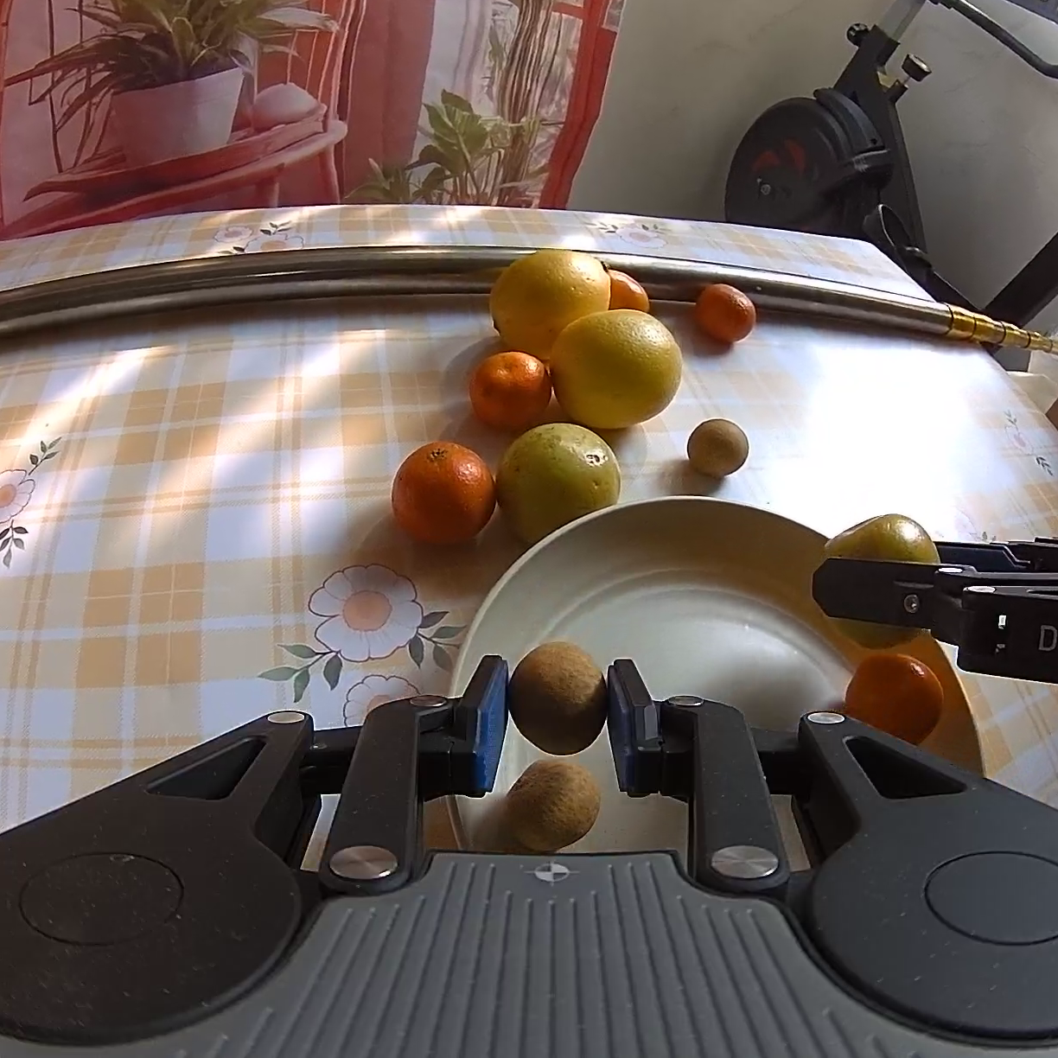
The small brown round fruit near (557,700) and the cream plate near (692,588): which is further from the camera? cream plate
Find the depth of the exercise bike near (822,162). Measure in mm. 1055
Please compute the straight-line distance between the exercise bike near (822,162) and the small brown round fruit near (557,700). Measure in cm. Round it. 129
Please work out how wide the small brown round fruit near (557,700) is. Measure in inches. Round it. 1
